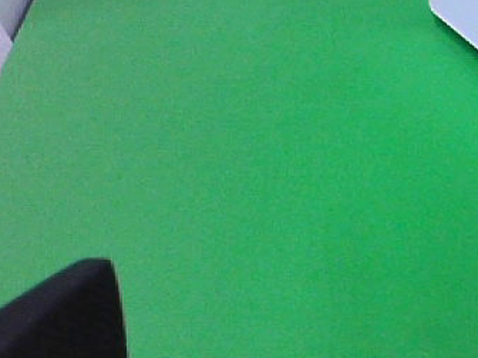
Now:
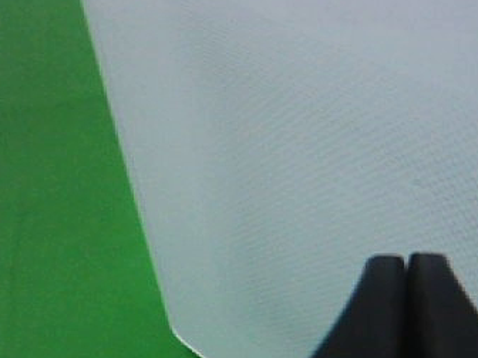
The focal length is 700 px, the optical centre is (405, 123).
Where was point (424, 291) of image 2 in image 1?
on the gripper
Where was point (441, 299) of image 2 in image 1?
on the gripper
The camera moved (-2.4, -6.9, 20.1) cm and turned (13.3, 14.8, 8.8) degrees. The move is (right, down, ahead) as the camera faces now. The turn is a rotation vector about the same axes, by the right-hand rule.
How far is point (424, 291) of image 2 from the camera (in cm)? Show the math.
Same point in image 1: it moves with the camera, so can't triangulate
Estimated depth ≈ 10.1 cm
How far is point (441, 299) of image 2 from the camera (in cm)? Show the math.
Same point in image 1: it moves with the camera, so can't triangulate
Estimated depth ≈ 9.9 cm
